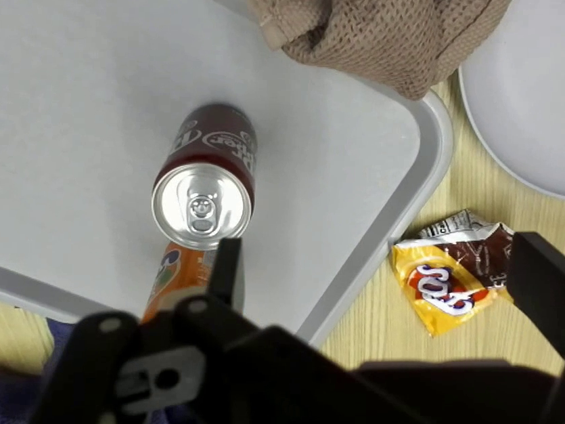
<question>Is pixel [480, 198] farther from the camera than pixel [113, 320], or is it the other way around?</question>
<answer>Pixel [480, 198]</answer>
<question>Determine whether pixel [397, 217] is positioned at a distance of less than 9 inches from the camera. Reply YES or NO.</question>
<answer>NO</answer>
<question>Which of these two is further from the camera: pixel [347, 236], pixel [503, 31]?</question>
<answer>Pixel [347, 236]</answer>
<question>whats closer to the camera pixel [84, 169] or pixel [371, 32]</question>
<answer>Pixel [371, 32]</answer>
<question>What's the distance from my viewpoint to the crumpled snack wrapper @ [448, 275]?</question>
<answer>15.5 inches</answer>
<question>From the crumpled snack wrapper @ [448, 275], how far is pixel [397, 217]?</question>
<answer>2.5 inches</answer>
